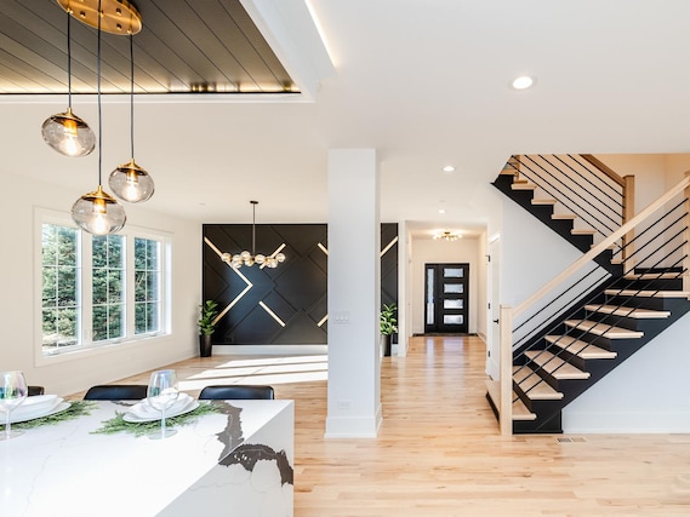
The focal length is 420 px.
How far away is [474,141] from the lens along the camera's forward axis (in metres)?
3.61

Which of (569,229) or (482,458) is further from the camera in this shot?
(569,229)

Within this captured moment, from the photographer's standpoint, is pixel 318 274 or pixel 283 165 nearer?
pixel 283 165

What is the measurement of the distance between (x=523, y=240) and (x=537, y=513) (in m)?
3.48

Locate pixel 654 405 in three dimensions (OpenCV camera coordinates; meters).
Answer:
(2.97, 1.41, 3.91)

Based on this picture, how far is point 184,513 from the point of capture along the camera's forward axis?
124cm

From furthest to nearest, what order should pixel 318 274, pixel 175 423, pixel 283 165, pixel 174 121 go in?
pixel 318 274
pixel 283 165
pixel 174 121
pixel 175 423

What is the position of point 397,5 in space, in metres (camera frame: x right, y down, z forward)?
(0.24, -1.15, 1.89)

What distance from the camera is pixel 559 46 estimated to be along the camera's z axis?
216 cm

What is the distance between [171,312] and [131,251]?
152cm

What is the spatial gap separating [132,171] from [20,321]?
3.91 metres

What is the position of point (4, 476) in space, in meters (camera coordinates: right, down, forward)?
(-1.06, 0.68, 1.34)

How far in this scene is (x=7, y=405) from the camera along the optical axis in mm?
1712

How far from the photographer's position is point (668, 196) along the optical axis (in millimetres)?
3598

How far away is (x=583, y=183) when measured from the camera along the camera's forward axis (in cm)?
578

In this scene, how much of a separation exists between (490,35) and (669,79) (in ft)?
4.32

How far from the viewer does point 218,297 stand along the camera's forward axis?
8813 mm

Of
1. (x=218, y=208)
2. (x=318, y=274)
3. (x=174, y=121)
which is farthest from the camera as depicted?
(x=318, y=274)

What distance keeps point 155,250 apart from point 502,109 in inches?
263

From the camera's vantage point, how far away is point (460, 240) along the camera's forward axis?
1118 cm

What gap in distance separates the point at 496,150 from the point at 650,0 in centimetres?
207

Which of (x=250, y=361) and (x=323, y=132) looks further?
(x=250, y=361)

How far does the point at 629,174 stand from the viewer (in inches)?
220
